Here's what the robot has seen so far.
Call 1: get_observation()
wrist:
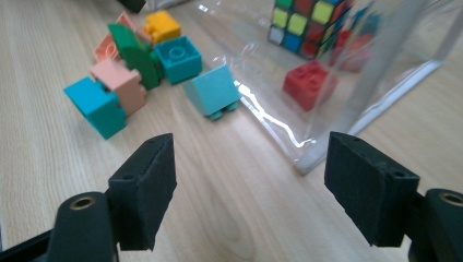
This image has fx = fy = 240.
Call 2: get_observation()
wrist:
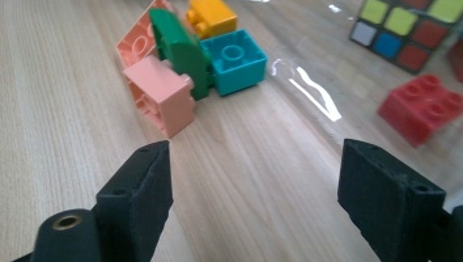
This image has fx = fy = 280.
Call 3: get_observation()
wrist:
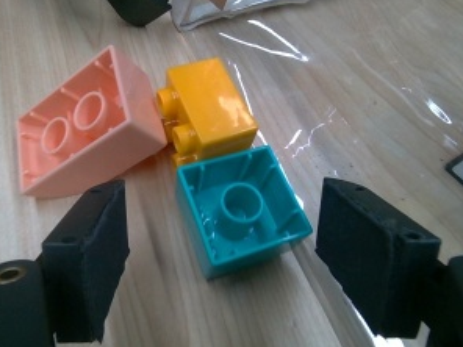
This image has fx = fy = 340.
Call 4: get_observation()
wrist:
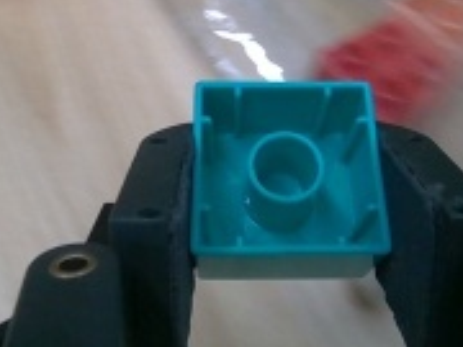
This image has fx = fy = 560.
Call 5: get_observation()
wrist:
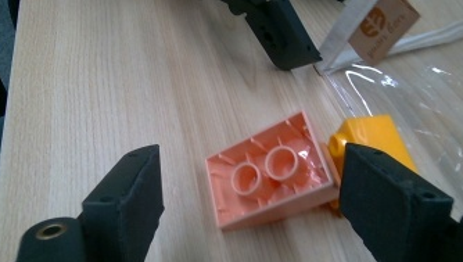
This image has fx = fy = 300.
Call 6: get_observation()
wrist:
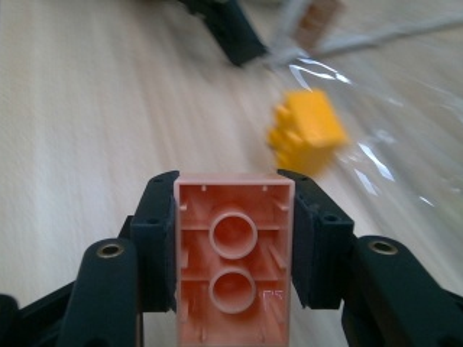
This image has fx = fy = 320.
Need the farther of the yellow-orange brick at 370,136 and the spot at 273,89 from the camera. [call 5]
The spot at 273,89
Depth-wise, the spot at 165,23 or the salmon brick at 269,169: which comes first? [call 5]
The salmon brick at 269,169
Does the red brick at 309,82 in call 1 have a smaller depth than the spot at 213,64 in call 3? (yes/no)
No
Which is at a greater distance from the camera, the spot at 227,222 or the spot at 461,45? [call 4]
The spot at 461,45
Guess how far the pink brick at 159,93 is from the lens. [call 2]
140 mm
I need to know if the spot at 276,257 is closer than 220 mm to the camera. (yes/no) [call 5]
Yes
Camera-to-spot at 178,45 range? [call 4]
194 mm
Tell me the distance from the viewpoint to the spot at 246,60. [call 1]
230 mm
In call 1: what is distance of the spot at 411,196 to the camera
66 mm
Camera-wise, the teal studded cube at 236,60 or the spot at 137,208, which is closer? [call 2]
The spot at 137,208
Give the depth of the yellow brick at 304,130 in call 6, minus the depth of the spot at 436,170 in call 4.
57 mm
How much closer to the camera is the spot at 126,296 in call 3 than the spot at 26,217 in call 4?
57 mm
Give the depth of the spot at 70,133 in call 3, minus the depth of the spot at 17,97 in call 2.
-74 mm
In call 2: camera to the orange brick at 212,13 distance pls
181 mm
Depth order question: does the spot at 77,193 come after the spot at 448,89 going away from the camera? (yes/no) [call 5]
No
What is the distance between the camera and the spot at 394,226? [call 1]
69 mm
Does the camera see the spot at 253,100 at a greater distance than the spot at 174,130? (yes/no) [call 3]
Yes
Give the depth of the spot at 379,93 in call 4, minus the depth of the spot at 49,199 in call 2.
29 mm
